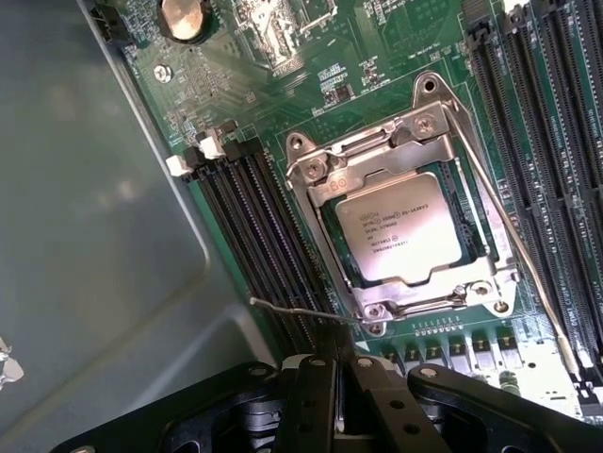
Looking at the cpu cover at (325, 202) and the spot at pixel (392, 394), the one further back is the cpu cover at (325, 202).
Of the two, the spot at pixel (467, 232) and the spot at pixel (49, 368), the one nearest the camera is the spot at pixel (49, 368).
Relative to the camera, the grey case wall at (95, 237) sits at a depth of 0.137m.
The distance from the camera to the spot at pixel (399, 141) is 0.140m.
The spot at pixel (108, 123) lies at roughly 0.157m from the camera.
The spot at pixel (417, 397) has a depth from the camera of 0.099m.
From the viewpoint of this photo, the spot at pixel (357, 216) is 0.152m away.
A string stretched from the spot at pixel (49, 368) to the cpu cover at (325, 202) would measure 0.112m.
